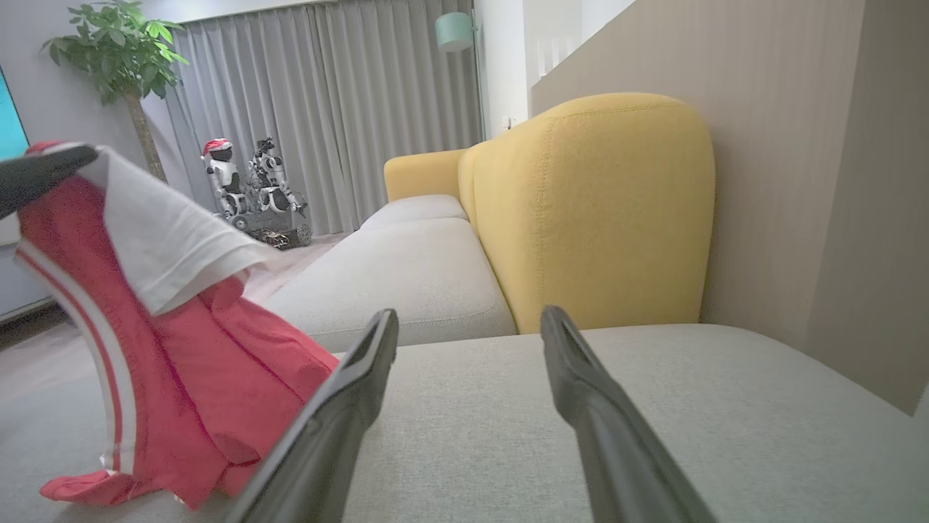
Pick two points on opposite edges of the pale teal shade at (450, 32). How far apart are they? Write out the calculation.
Real span ≈ 31.7 cm
Edges: (435, 34), (474, 29)
Span in pixels = √((474 − 435)² + (34 − 29)²) = 39 px
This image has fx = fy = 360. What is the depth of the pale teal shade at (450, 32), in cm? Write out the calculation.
Depth = focal length × real span / span in pixels = 360 × 31.7 / 39 = 292.6 cm
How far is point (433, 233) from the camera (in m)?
1.272
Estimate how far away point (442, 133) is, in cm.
352.2
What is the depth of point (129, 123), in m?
2.801
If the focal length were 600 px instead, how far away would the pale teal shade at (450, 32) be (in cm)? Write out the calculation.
Depth = focal length × real span / span in pixels = 600 × 31.7 / 39 = 487.7 cm
